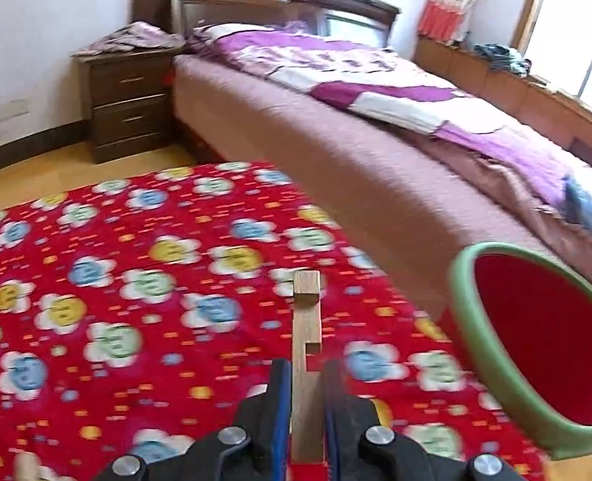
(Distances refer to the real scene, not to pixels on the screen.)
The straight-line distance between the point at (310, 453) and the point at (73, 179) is 162 cm.
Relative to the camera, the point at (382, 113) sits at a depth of 98 cm.
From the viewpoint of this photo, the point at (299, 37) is 166 cm away.
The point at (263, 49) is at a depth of 140 cm.
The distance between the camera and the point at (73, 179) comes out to 132 cm.
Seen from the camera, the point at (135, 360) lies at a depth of 20 cm.
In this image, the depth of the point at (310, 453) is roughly 10 cm.
